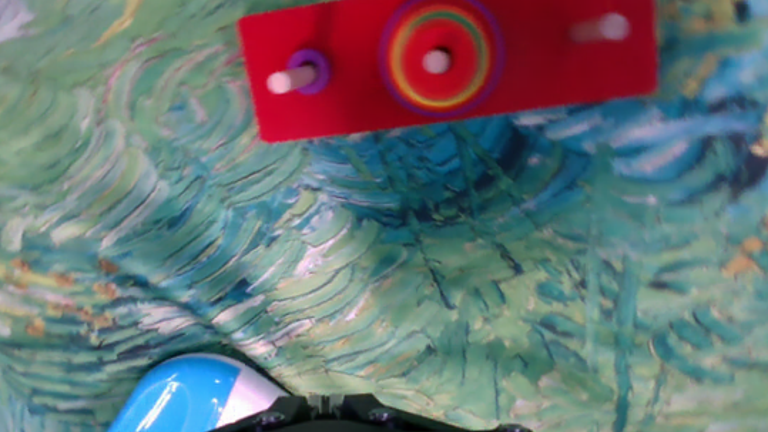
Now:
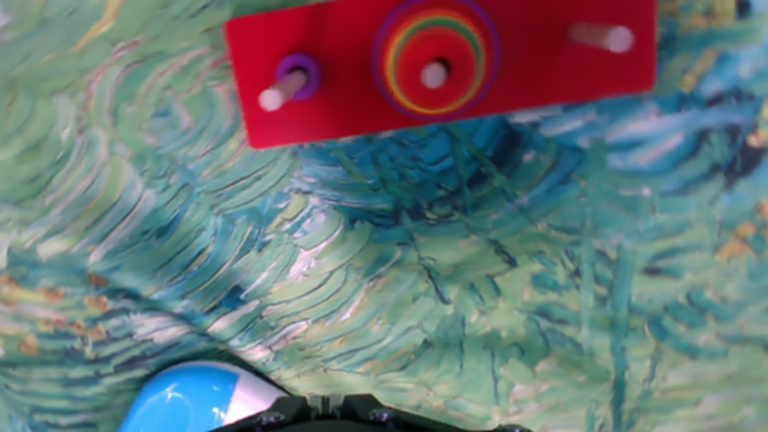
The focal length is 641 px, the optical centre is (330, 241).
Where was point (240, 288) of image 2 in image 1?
[246, 282]
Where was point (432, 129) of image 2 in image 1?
[439, 128]
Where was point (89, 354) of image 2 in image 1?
[93, 340]
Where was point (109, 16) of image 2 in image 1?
[129, 14]
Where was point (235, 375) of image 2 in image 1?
[237, 369]
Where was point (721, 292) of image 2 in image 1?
[728, 312]
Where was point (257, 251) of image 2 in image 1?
[265, 246]
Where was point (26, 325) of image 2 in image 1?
[35, 308]
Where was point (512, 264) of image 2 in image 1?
[517, 270]
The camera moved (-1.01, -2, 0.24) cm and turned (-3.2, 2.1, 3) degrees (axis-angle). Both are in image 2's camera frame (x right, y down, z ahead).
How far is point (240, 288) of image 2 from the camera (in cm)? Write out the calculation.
Same point in image 1: (246, 282)
Lens distortion: small
With the camera's turn undone = (246, 282) rotated by (3.2, -2.1, -3) degrees = (224, 251)
Disparity in y = 251 - 288 = -37 px
Pixels from centre = 251 - 241 = 10 px
Depth = (focal length × move down - pixels from centre × move ahead) / disparity = (641 × (-2) - 10 × 0.24) / (-37) = (-1282 - 2.4) / (-37) = -1284.4 / (-37) = 34.7 cm
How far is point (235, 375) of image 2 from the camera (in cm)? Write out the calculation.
Same point in image 1: (237, 369)
Lens distortion: small
With the camera's turn undone = (237, 369) rotated by (3.2, -2.1, -3) degrees = (220, 338)
Disparity in y = 338 - 375 = -37 px
Pixels from centre = 338 - 241 = 97 px
Depth = (focal length × move down - pixels from centre × move ahead) / disparity = (641 × (-2) - 97 × 0.24) / (-37) = (-1282 - 23.28) / (-37) = -1305.28 / (-37) = 35.3 cm
